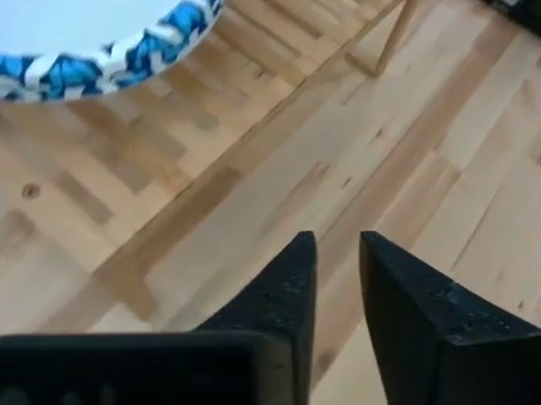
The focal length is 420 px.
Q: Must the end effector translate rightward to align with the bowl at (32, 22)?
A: no
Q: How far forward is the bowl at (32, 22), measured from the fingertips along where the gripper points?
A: approx. 6.5 in
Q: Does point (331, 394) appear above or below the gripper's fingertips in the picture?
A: below
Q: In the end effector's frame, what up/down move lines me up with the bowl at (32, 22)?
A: up: 2.3 in
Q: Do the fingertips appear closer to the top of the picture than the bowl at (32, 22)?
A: no
